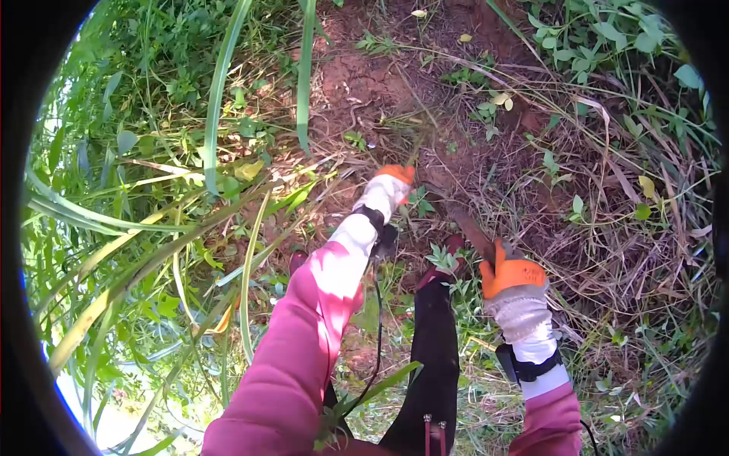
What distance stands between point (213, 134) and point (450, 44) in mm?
698

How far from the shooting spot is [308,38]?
0.121 m

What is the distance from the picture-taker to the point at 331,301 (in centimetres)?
26.8

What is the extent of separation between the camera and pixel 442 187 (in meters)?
0.691

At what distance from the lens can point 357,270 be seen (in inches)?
13.02

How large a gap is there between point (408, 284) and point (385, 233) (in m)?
0.451

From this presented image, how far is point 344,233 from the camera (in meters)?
0.343

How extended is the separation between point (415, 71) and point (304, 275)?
64.3cm

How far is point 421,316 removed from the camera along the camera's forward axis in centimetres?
64.7

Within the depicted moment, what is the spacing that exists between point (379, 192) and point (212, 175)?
283 mm

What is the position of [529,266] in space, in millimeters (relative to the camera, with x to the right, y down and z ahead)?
(210, 56, 268)

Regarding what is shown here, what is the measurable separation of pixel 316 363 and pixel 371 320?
2.617 feet

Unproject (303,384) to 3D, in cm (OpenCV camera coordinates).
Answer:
(-6.4, 13.9, 16.3)

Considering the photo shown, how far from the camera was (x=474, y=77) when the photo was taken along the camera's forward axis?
0.513 metres

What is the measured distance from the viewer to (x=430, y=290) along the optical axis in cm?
71.2

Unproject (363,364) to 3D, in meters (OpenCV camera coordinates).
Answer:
(-0.070, 0.767, 1.130)

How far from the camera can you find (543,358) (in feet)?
0.686

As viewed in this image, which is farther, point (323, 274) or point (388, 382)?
point (388, 382)

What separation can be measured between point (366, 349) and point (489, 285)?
39.55 inches
